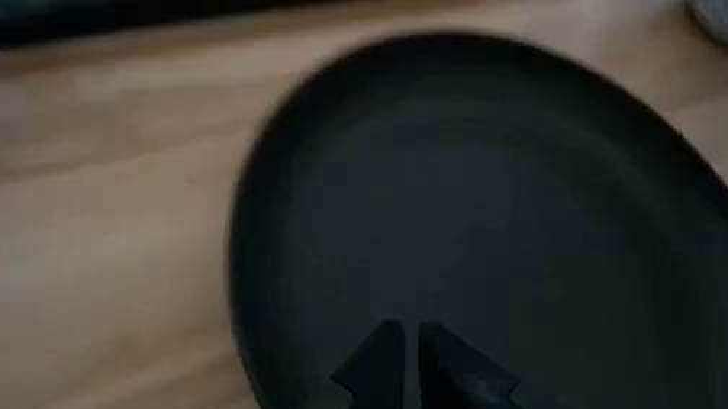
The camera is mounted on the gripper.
distance from camera to the plate at (515,234) (cm) ... 22.9
required lateral move for the plate at (515,234) ... right
